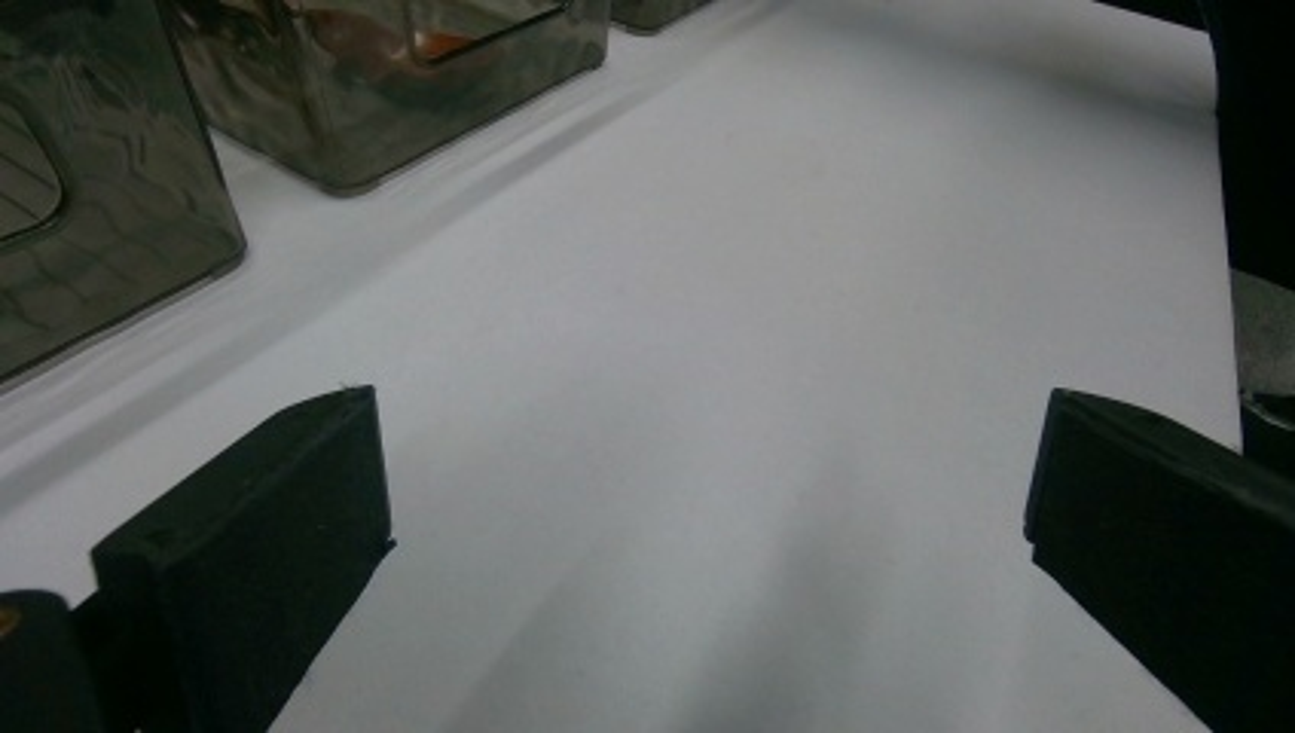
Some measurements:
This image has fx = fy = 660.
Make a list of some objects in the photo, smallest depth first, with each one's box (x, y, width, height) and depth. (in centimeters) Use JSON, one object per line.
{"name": "transparent gray plastic bin", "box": [0, 0, 244, 379], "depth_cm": 14.8}
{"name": "transparent gray plastic bin", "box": [165, 0, 443, 195], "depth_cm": 19.0}

